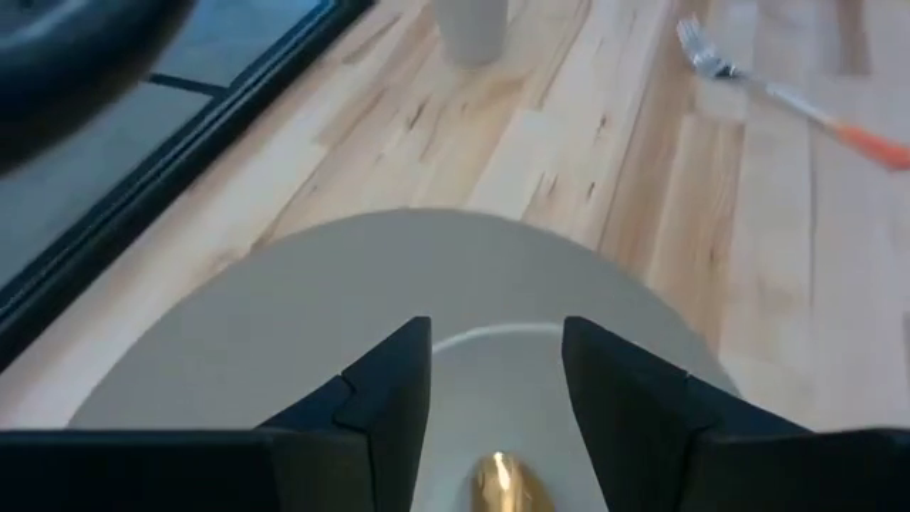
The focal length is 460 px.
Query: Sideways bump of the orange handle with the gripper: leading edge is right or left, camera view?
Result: right
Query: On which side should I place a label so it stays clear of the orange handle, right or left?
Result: left
